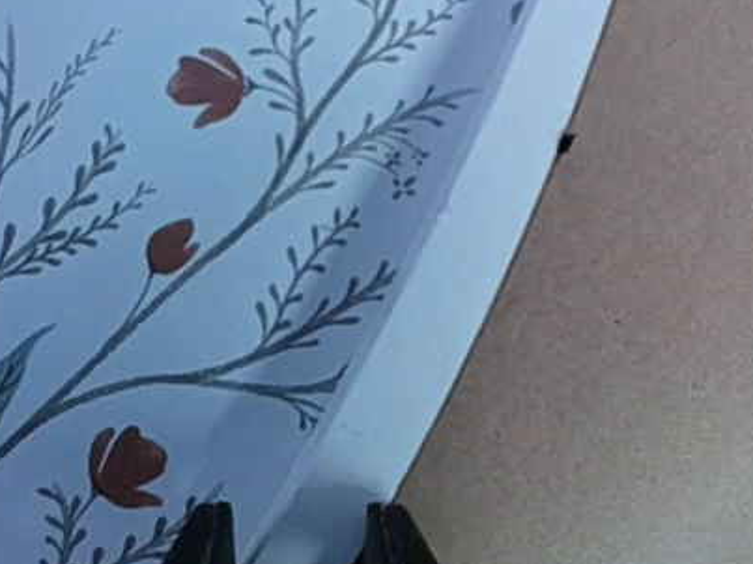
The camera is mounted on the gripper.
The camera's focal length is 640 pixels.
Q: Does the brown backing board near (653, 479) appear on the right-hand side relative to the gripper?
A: Yes.
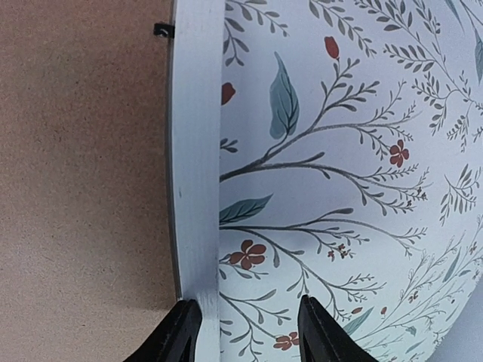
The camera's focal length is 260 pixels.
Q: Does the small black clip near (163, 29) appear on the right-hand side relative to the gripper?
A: No.
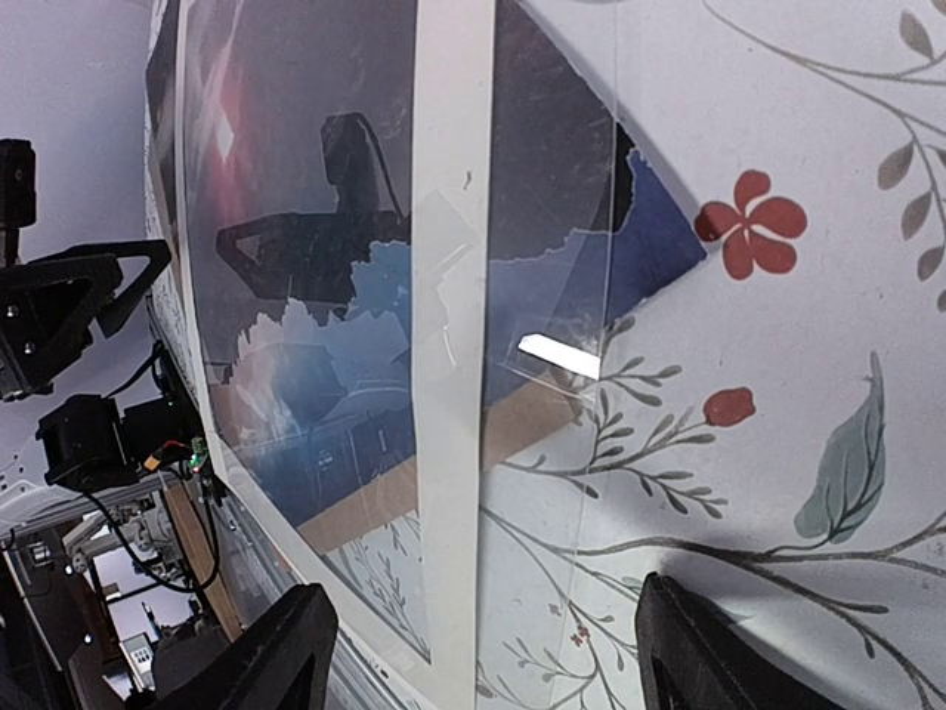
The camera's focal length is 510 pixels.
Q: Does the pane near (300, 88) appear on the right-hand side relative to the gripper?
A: No.
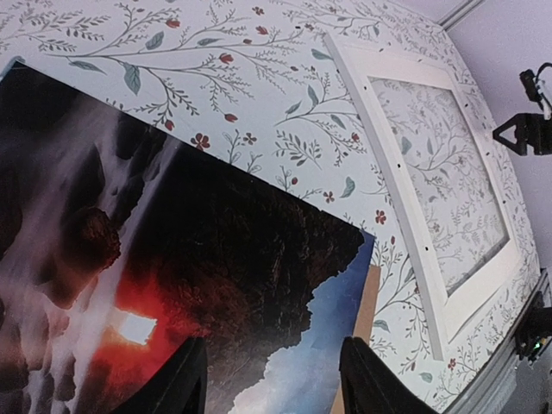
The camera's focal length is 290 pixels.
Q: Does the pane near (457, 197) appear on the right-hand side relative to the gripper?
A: Yes.
